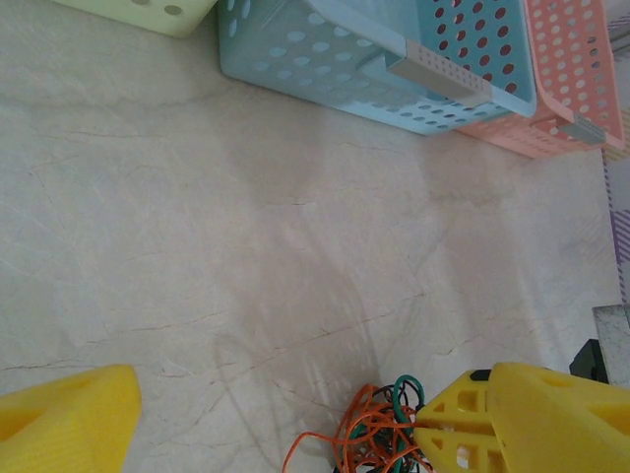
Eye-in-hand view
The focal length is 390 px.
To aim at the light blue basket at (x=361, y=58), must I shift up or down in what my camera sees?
Up
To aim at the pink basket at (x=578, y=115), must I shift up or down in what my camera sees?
Up
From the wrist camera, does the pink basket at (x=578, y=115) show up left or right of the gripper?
Right
